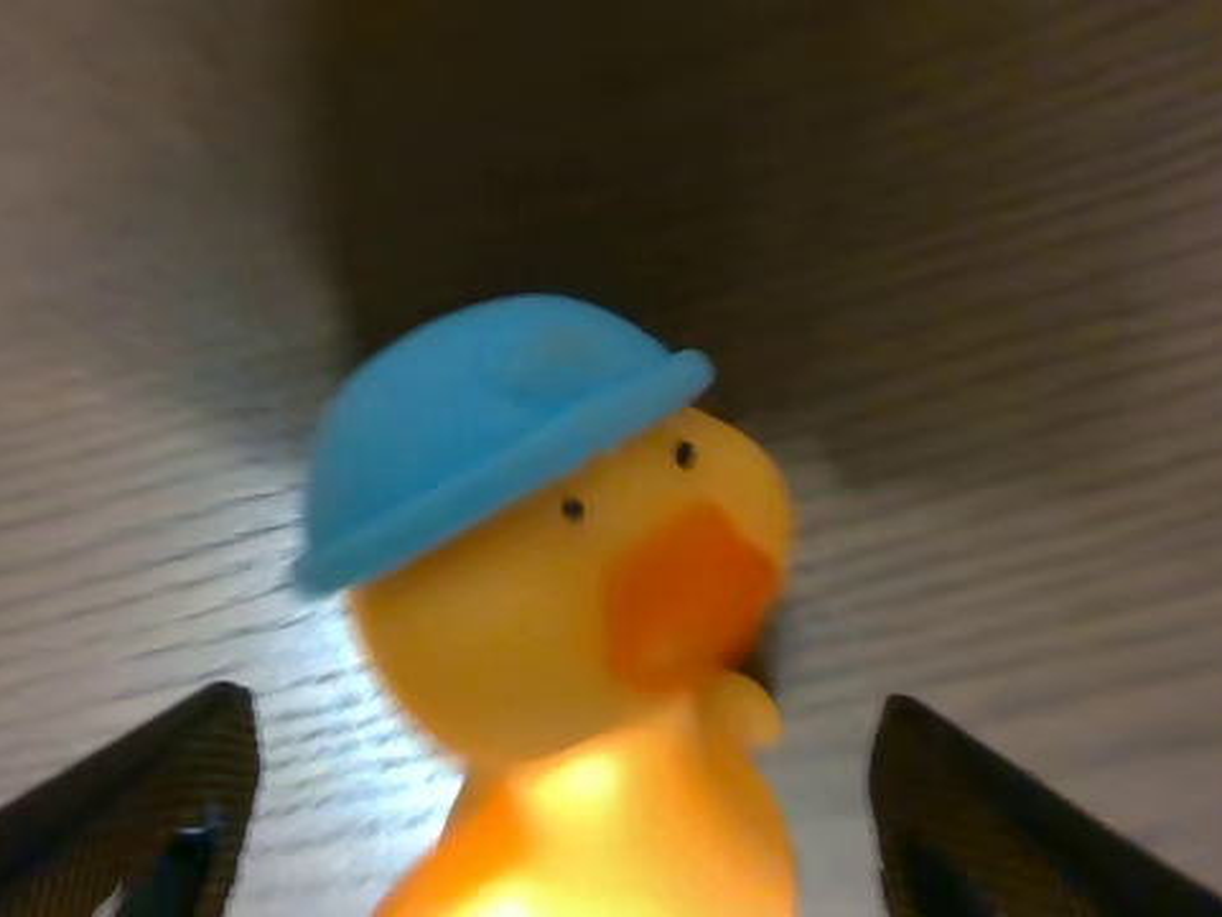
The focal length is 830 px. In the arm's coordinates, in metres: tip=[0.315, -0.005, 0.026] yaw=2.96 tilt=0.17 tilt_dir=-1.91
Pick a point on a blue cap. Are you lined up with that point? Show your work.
Blue cap: at (528, 380)
Spot straight below the gripper: (550, 758)
Error right in the picture ≈ -0.002 m
Error up in the picture ≈ 0.044 m
Picture right, in the arm's axes = (cos(yaw), sin(yaw)) = (cos(2.96), sin(2.96)) = (-0.984, 0.181)
Picture up, in the arm's axes = (-sin(yaw), cos(yaw)) = (-0.181, -0.984)
Move = error right × picture right + error up × picture up = -0.002 × (-0.984, 0.181) + 0.044 × (-0.181, -0.984) = (-0.006, -0.044) m
Target = tip + move = (0.315, -0.005) + (-0.006, -0.044) = (0.309, -0.049) m
Length of the move = √((-0.006)² + (-0.044)²) = 0.044 m
Lined up (within 0.02 m)? 0.044 ≥ 0.02, so no
